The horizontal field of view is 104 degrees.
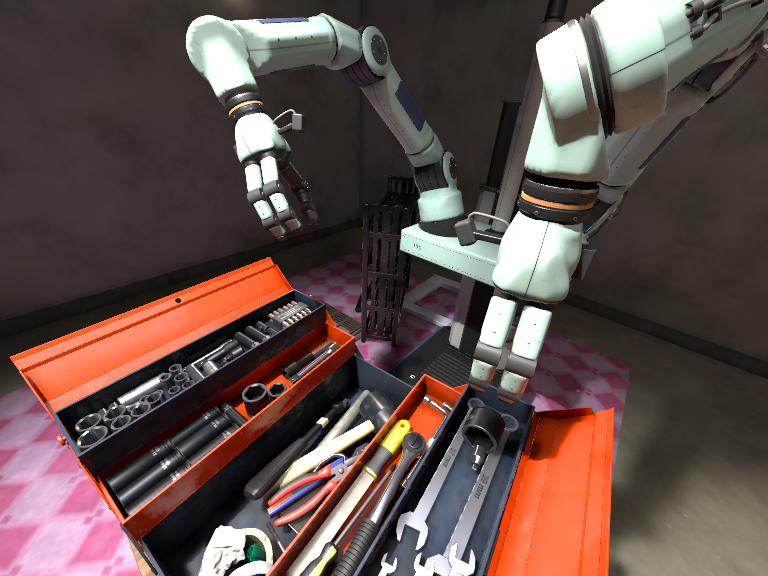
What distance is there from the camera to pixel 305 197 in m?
0.60

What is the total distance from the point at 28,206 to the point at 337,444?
2255 mm

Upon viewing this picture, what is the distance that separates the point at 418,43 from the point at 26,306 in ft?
10.50

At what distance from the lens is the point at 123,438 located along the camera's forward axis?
15.12 inches

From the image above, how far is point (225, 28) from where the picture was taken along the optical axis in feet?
1.45

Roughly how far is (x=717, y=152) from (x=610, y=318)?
112.2 centimetres

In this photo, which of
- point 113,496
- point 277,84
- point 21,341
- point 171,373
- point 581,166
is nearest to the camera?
point 581,166

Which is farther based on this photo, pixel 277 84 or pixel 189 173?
pixel 277 84

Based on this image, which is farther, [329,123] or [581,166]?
[329,123]

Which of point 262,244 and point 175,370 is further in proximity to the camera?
point 262,244

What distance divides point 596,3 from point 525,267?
2391mm

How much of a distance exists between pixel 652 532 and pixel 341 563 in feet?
4.55

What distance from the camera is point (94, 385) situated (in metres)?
0.44

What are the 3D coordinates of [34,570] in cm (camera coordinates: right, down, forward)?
(-105.4, 85.2, 91.6)

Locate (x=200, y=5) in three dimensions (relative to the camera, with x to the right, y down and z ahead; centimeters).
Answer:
(-111.9, -172.2, 185.0)

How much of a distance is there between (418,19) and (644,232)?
2.26m

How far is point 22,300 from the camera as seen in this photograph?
1.75 meters

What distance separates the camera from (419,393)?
21.95 inches

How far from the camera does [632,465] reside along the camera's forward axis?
4.239 ft

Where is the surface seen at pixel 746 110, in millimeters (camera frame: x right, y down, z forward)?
(1786, -875, 1495)

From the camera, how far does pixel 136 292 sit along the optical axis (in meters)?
2.15

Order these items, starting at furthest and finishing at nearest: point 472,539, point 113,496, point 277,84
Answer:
point 277,84, point 113,496, point 472,539

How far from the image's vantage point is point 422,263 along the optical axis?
2.86m
